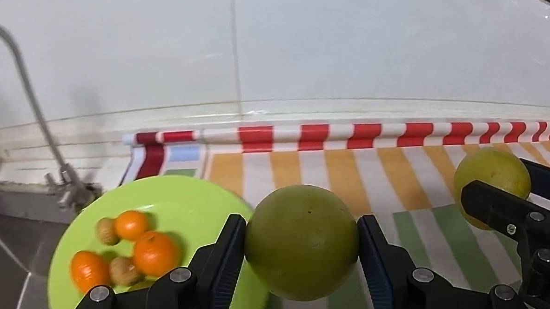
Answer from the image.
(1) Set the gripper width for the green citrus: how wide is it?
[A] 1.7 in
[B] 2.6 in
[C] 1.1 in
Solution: A
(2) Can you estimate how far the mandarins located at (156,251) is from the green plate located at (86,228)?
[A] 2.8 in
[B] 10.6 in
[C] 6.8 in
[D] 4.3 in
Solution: D
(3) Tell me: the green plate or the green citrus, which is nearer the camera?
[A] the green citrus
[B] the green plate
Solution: A
